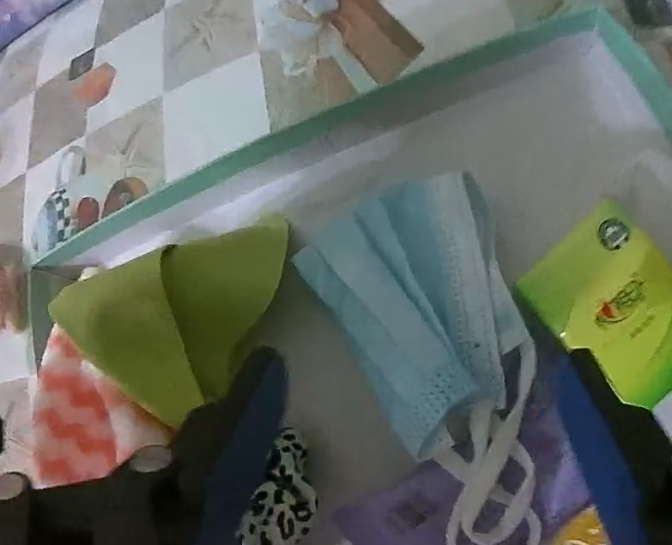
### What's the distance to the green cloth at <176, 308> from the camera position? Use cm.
around 16.8 centimetres

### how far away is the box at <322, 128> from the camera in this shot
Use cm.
around 20.5 centimetres

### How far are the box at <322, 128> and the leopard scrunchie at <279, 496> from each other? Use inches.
around 5.5 inches

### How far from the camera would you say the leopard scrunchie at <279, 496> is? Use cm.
around 16.6 centimetres

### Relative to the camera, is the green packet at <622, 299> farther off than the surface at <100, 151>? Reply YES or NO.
NO

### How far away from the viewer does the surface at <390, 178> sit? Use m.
around 0.210 metres

